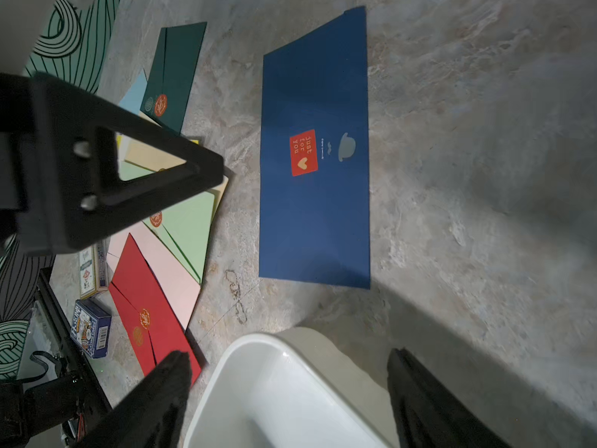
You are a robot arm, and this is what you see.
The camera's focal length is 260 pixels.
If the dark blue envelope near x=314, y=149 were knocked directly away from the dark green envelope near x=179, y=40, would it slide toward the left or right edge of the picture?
right
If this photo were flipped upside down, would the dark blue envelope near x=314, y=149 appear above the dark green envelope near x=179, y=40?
yes
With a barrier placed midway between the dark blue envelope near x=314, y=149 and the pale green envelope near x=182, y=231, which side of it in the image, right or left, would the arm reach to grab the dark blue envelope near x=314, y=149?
right
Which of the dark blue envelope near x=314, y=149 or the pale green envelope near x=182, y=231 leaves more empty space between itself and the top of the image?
the pale green envelope
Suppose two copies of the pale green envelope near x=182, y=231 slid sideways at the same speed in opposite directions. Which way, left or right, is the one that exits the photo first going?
left
